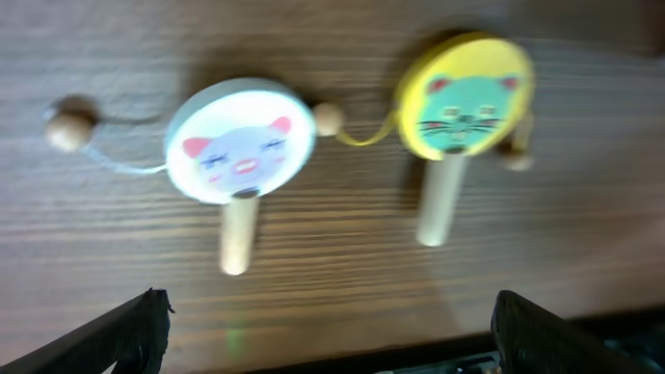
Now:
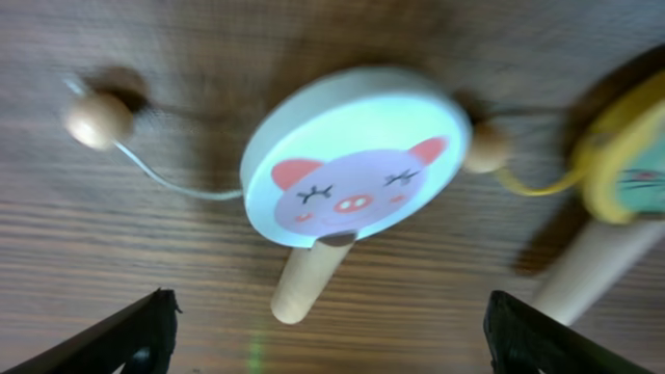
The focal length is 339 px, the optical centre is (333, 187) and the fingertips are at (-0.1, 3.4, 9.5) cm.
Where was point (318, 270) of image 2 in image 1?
[240, 220]
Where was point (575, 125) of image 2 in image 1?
[386, 98]
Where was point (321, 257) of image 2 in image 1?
[238, 208]
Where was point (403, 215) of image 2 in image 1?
[290, 172]
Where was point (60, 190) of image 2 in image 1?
[44, 189]
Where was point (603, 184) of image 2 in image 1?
[409, 133]
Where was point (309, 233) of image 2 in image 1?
[223, 191]
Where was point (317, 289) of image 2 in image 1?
[245, 236]
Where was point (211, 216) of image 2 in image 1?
[159, 195]
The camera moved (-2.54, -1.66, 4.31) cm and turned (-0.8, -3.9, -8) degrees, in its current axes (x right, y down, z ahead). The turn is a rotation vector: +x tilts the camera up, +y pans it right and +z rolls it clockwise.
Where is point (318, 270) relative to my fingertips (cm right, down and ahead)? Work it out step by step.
Match in image 1: (240, 220)
Lens distortion: small
Without the rotation = (240, 220) rotated by (0.8, 3.9, 8) degrees = (261, 203)
Shift in y = 203 − 270 = -67 px
Pixels from centre = 203 − 187 = 16 px
Depth = (focal length × move down − pixels from centre × move ahead) ÷ shift = (339 × (-1.66) − 16 × 4.31) ÷ (-67) = (-562.74 − 68.96) ÷ (-67) = -631.7 ÷ (-67) = 9.4 cm
Right of the camera = (x − centre x) × depth ÷ focal length = (318 − 333) × 9.4 ÷ 339 = -0.4 cm
Down from the camera = (y − centre y) × depth ÷ focal length = (270 − 187) × 9.4 ÷ 339 = 2.3 cm
Offset = (right, down, depth) − fingertips = (-0.4, 2.3, 9.4) − (-0.1, 3.4, 9.5) = (-0.3, -1.1, -0.1) cm
Would the fingertips close on that exact spot? yes
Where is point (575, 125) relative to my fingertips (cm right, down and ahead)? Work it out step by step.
Match in image 1: (386, 98)
Lens distortion: small
Without the rotation = (386, 98) rotated by (0.8, 3.9, 8) degrees = (423, 102)
Shift in x = 423 − 575 = -152 px
Pixels from centre = 423 − 333 = 90 px
Depth = (focal length × move right − pixels from centre × move ahead) ÷ shift = (339 × (-2.54) − 90 × 4.31) ÷ (-152) = (-861.06 − 387.9) ÷ (-152) = -1248.96 ÷ (-152) = 8.2 cm
Right of the camera = (x − centre x) × depth ÷ focal length = (575 − 333) × 8.2 ÷ 339 = 5.9 cm
Down from the camera = (y − centre y) × depth ÷ focal length = (125 − 187) × 8.2 ÷ 339 = -1.5 cm
Offset = (right, down, depth) − fingertips = (5.9, -1.5, 8.2) − (-0.1, 3.4, 9.5) = (6.0, -4.9, -1.3) cm
Would the fingertips close on that exact spot? no
